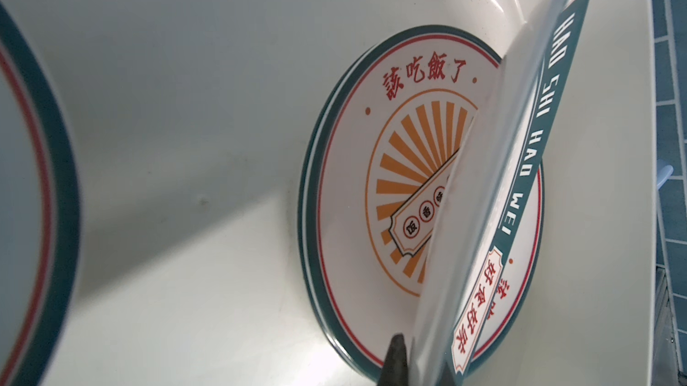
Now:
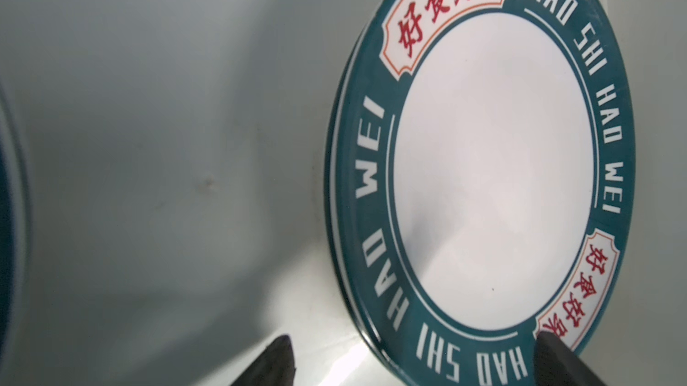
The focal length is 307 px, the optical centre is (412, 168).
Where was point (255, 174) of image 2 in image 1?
[240, 195]
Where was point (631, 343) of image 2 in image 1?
[553, 342]
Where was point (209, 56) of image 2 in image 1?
[210, 101]
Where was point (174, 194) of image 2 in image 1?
[174, 211]
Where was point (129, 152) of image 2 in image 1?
[141, 176]
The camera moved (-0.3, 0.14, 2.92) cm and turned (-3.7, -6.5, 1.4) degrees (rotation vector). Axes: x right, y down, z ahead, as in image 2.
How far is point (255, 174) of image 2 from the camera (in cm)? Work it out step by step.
Same point in image 1: (240, 195)
Lens distortion: small
With the camera's turn undone = (240, 195) rotated by (3.7, 6.5, -1.4) degrees = (284, 178)
Disparity in x = 284 - 255 = 29 px
Pixels from centre = 284 - 412 = -128 px
Depth = (focal length * move right - pixels from centre * move ahead) / disparity = (307 * (-0.3) - (-128) * 2.92) / 29 = (-92.1 - (-373.76)) / 29 = 281.66 / 29 = 9.7 cm
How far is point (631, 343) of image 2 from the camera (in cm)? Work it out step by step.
Same point in image 1: (553, 342)
Lens distortion: small, but non-square pixels can throw off triangulation
Estimated depth ≈ 18.1 cm
